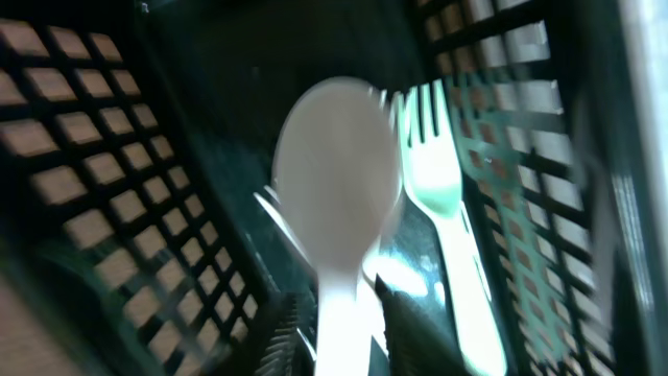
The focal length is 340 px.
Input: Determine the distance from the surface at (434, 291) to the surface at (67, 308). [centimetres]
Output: 13.7 cm
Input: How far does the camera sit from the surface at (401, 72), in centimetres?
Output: 13.1 cm
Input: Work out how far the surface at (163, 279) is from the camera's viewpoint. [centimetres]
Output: 9.8 cm
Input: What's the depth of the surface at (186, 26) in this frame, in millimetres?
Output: 124 mm
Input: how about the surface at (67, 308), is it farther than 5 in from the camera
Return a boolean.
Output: False
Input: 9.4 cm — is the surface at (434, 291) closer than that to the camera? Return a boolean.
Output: False
